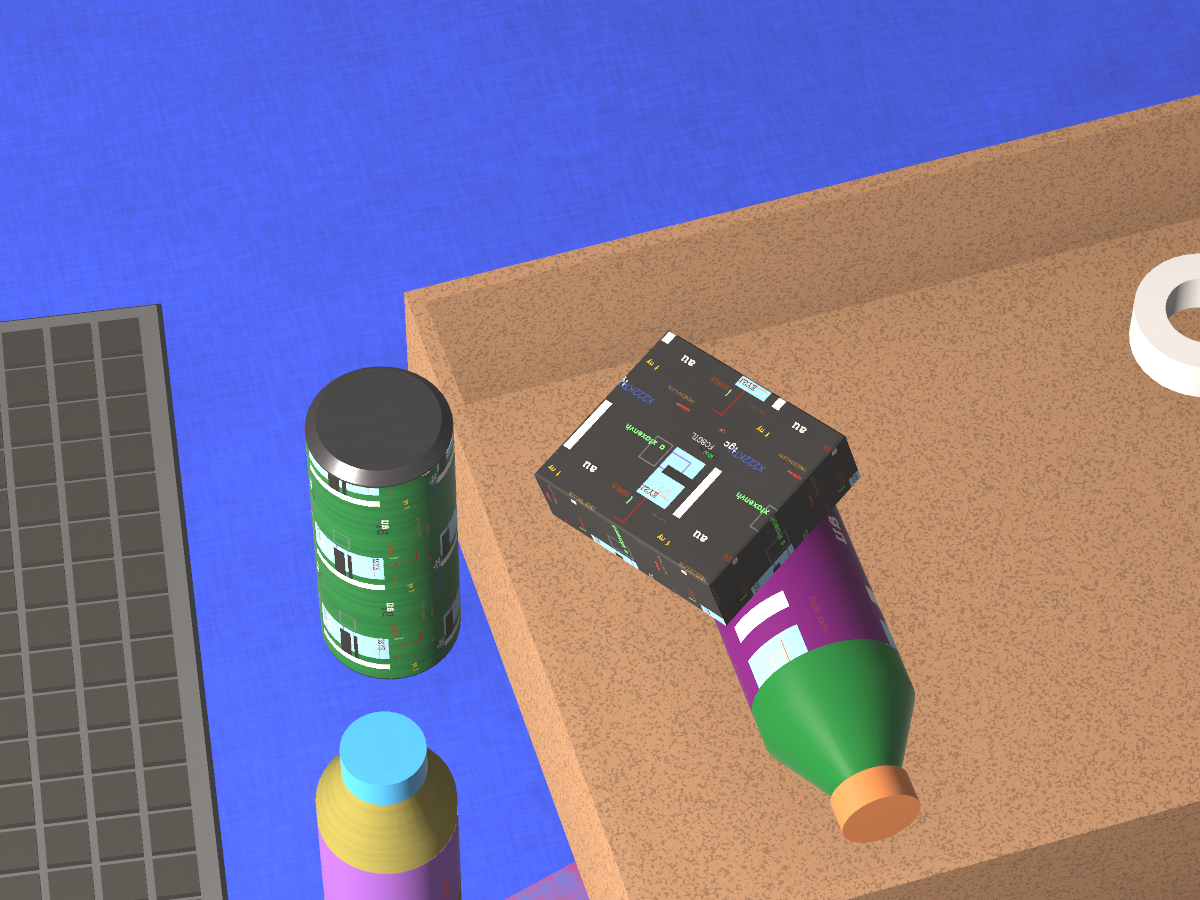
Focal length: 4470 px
**Question:** Determine whether the can is narrower than 0.02 m.
A. Yes
B. No
**Answer:** B

**Question:** From this vantage point, how far off is the bottle at x=388, y=816?
A. 0.9 m
B. 0.5 m
C. 0.3 m
D. 1.5 m
**Answer:** D

**Question:** Find the true width of the box. (in meters) Roughly is fine.
**Answer:** 0.1 m

**Question:** Estimate depth: the box.
A. 1.6 m
B. 0.3 m
C. 0.7 m
D. 3.6 m
**Answer:** A

